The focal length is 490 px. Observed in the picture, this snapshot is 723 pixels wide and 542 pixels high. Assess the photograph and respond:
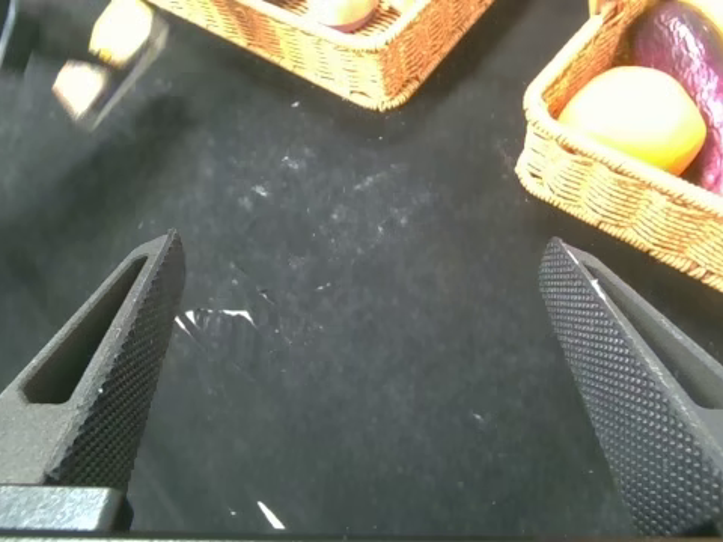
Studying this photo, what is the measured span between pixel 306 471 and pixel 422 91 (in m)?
0.299

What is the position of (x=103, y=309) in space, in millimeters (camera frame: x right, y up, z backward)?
(-52, -8, -95)

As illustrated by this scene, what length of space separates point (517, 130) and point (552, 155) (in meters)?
0.073

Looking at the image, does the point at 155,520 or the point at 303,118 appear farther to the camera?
the point at 303,118

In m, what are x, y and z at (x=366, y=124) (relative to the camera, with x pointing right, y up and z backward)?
(0.004, 0.119, -0.398)

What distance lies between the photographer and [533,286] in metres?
0.314

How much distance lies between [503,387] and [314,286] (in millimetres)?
140

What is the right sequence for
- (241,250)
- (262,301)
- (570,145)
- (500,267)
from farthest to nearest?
1. (241,250)
2. (262,301)
3. (500,267)
4. (570,145)

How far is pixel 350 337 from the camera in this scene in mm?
323

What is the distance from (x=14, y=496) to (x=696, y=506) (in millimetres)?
94

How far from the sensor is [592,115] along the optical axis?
281mm

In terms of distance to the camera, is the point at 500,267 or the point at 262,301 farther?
the point at 262,301

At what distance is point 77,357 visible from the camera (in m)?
0.087

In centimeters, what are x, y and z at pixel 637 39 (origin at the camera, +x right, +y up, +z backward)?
(17.8, 15.0, -32.9)

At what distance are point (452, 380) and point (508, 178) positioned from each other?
0.148 meters

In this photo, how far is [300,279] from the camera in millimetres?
349

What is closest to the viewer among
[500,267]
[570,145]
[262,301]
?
[570,145]

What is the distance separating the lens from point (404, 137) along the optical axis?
1.260 ft

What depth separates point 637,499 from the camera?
85 millimetres

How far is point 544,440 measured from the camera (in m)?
0.275

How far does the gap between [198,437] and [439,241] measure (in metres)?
0.208

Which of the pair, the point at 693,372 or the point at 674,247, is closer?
the point at 693,372

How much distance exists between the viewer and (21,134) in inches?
19.20
